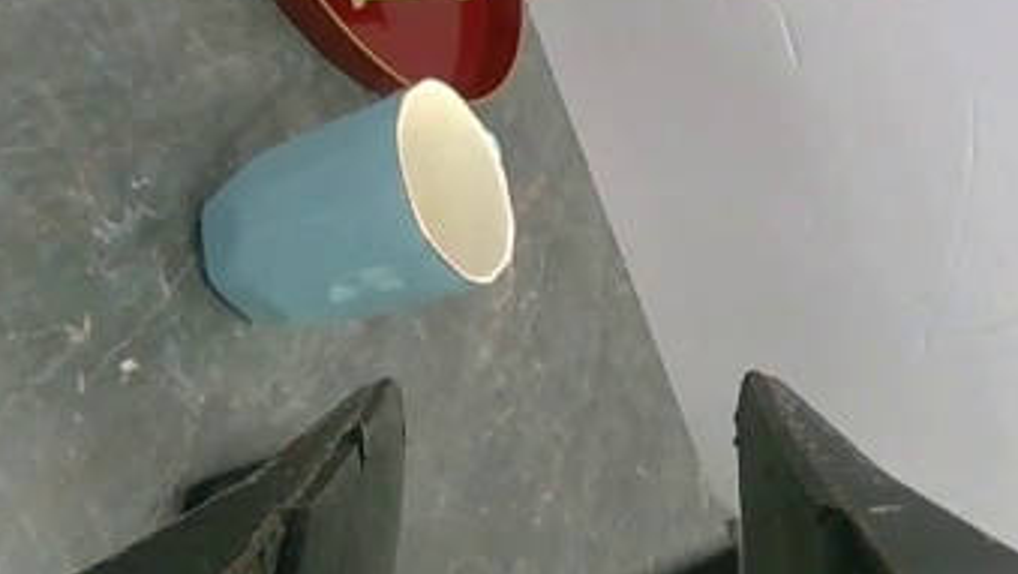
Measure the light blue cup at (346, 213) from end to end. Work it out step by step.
Actual size ≈ 12.5 cm
Edge pixels: (206, 254), (504, 169)
Size in pixels = sqrt((504 - 206)^2 + (254 - 169)^2) = 310 px
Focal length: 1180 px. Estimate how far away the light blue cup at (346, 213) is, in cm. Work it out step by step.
Distance = focal length * actual size / size in pixels = 1180 * 12.5 / 310 = 47.6 cm
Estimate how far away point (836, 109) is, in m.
0.863
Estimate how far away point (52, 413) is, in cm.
39.7
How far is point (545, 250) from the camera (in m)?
0.781
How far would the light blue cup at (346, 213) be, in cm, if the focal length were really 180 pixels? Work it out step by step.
Distance = focal length * actual size / size in pixels = 180 * 12.5 / 310 = 7.3 cm
